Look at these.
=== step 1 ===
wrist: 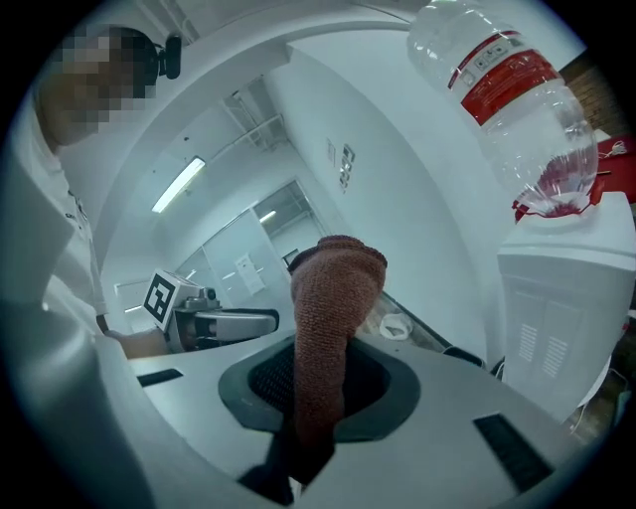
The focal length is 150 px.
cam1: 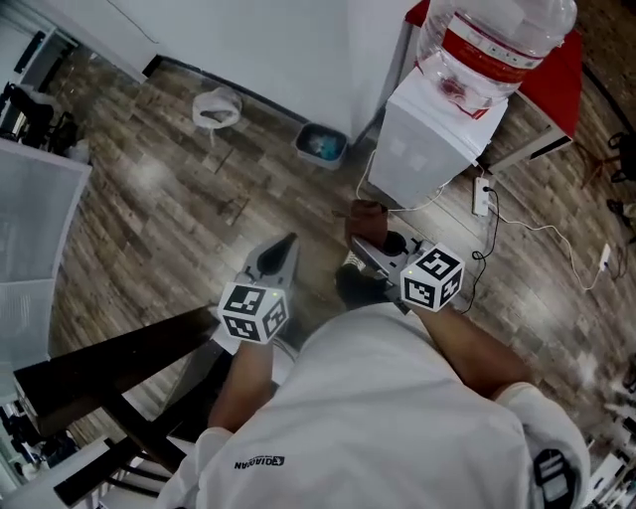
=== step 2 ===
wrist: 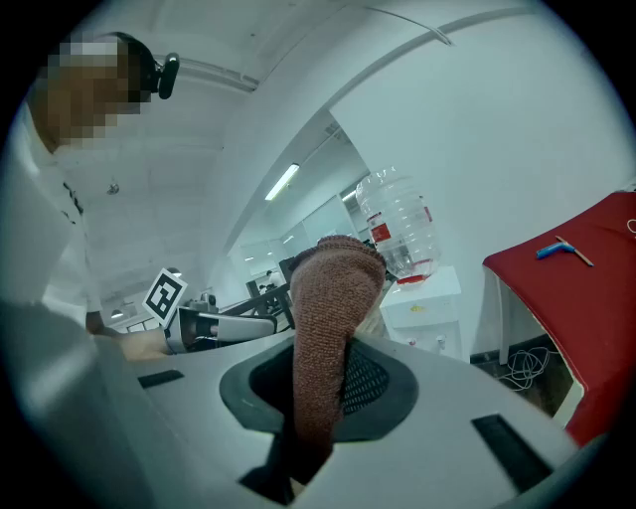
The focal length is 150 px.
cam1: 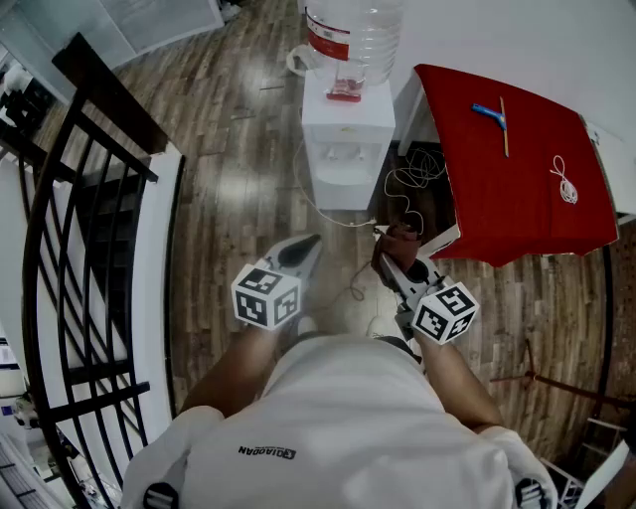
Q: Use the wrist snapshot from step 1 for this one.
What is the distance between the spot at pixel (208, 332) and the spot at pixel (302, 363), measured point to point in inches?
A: roughly 5.7 inches
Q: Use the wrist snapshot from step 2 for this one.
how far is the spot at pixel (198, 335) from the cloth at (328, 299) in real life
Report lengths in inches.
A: roughly 7.6 inches
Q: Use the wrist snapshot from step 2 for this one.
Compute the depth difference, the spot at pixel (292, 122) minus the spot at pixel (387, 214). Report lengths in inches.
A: roughly 21.5 inches
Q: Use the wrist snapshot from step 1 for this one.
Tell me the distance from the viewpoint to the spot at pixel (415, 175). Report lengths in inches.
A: roughly 16.8 inches
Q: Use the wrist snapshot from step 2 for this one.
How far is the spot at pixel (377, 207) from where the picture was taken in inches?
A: roughly 19.4 inches
